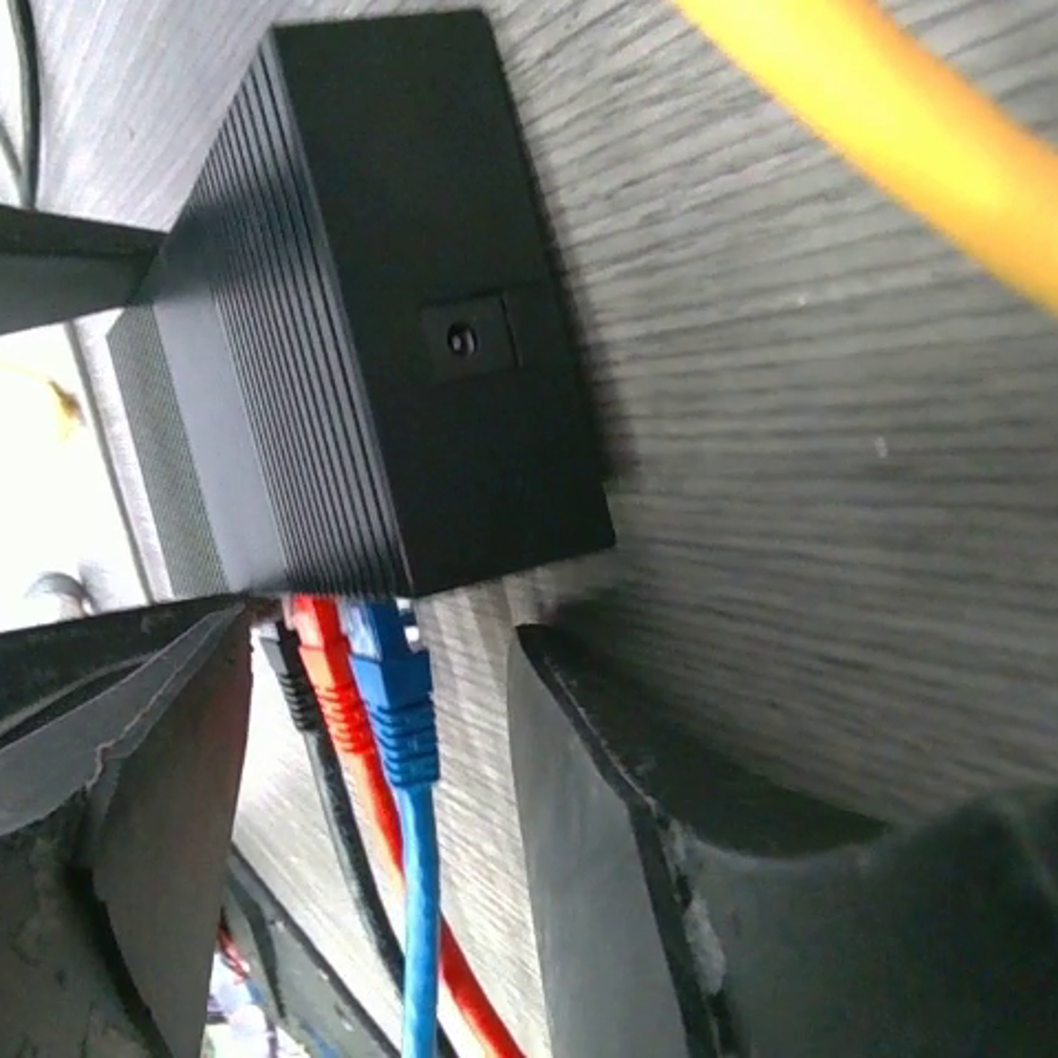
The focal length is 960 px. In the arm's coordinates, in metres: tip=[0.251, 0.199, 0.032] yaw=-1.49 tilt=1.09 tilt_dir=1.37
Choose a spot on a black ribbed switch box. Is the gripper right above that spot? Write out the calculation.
Black ribbed switch box: at (347, 353)
Where the gripper would land: (369, 640)
Error right in the picture ≈ 0.009 m (measured in the arm's xy plane; from this camera angle, the point appears left of the landing spot)
Error up in the picture ≈ 0.054 m
Picture right, in the arm's axes = (cos(yaw), sin(yaw)) = (cos(-1.49), sin(-1.49)) = (0.081, -0.997)
Picture up, in the arm's axes = (-sin(yaw), cos(yaw)) = (0.997, 0.081)
Move = error right × picture right + error up × picture up = 0.009 × (0.081, -0.997) + 0.054 × (0.997, 0.081) = (0.055, -0.005) m
Goal = tip + move = (0.251, 0.199) + (0.055, -0.005) = (0.306, 0.194) m
Distance to move = √(0.055² + (-0.005)²) = 0.055 m
Lined up (within 0.02 m)? 0.055 ≥ 0.02, so no
